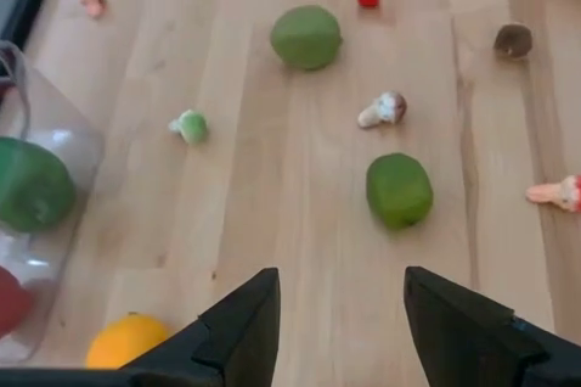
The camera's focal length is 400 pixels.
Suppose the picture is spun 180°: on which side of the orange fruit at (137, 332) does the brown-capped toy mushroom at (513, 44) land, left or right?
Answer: left
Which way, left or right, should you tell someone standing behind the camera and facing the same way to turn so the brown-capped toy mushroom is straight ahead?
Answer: right
